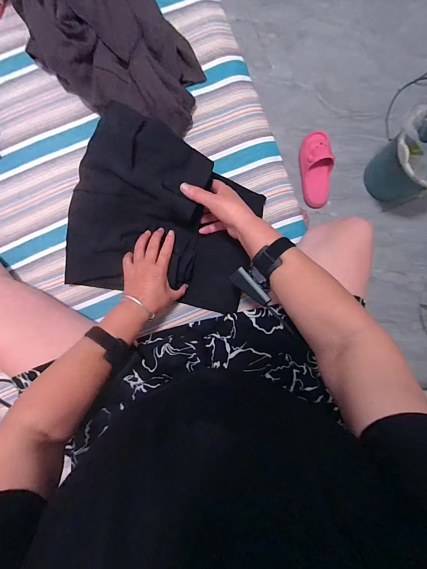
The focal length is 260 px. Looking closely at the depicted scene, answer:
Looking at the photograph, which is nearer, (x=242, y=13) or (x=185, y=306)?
(x=185, y=306)

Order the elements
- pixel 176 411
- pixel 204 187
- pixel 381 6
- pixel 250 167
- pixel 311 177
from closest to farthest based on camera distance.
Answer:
1. pixel 176 411
2. pixel 204 187
3. pixel 250 167
4. pixel 311 177
5. pixel 381 6

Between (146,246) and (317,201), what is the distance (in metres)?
0.765

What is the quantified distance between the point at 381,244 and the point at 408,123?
440mm

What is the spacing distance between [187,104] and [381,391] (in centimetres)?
53.6

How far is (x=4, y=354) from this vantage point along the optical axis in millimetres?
424

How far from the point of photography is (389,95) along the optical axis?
105.2 centimetres

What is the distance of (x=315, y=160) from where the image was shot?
0.960 metres

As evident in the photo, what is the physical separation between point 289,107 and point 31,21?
900mm

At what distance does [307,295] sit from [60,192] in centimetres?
50.2

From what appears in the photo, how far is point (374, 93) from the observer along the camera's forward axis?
1.060m

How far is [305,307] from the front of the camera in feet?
1.089

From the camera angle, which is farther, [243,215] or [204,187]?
[204,187]

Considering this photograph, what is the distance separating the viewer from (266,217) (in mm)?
509

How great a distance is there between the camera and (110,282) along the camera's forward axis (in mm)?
507

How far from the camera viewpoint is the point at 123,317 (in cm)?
40.6

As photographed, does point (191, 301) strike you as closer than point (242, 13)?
Yes

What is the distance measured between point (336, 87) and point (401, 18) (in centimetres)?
44.0

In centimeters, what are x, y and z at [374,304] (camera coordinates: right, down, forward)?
(67.5, 8.3, 110.1)

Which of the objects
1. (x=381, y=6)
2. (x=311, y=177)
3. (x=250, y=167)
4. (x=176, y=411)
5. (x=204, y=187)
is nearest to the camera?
(x=176, y=411)

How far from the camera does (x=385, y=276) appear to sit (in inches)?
42.31

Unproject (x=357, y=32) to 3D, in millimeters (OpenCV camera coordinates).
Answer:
(600, -1055, 1098)

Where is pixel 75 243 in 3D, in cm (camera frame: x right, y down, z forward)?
(-24.7, -7.4, 47.2)
